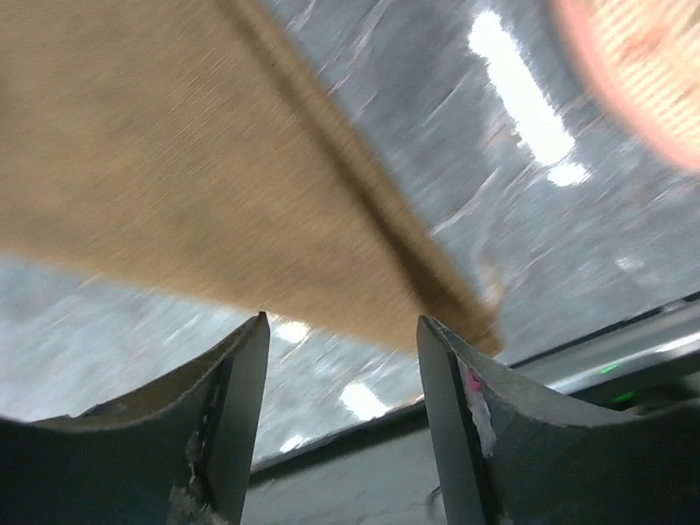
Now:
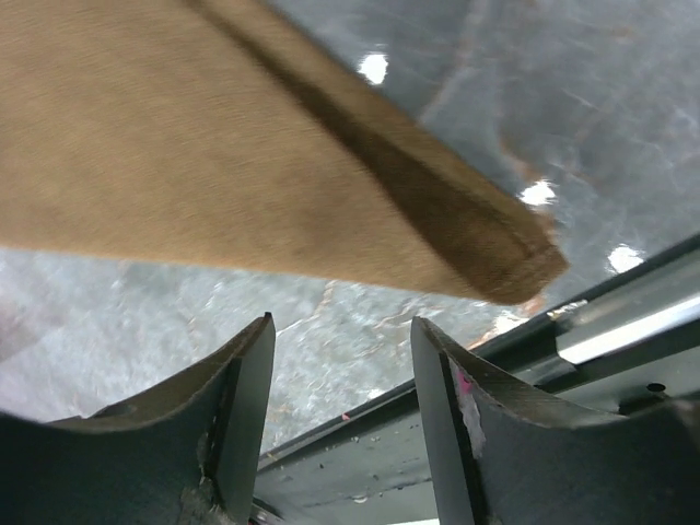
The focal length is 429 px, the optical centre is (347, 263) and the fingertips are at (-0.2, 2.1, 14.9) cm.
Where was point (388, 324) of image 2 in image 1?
[342, 379]
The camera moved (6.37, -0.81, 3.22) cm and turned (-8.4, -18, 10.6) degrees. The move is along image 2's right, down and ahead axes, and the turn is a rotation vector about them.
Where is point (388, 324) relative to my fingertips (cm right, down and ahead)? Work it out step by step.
Match in image 1: (342, 379)
Lens distortion: small
Corrected for the turn = (342, 379) rotated by (8.4, 18, -10.6) degrees = (495, 304)
Disparity in x = 495 - 388 = 107 px
Pixels from centre = 495 - 347 = 148 px
Depth = (focal length * move right - pixels from centre * move ahead) / disparity = (429 * 6.37 - 148 * 3.22) / 107 = (2732.73 - 476.56) / 107 = 2256.17 / 107 = 21.1 cm
Right of the camera = (x - centre x) * depth / focal length = (388 - 347) * 21.1 / 429 = 2.0 cm
Down from the camera = (y - centre y) * depth / focal length = (324 - 263) * 21.1 / 429 = 3.0 cm
From the fingertips = (right, down, depth) - fingertips = (2.0, 3.0, 21.1) - (-0.2, 2.1, 14.9) = (2.2, 0.9, 6.2) cm
Would the fingertips close on that exact spot? no
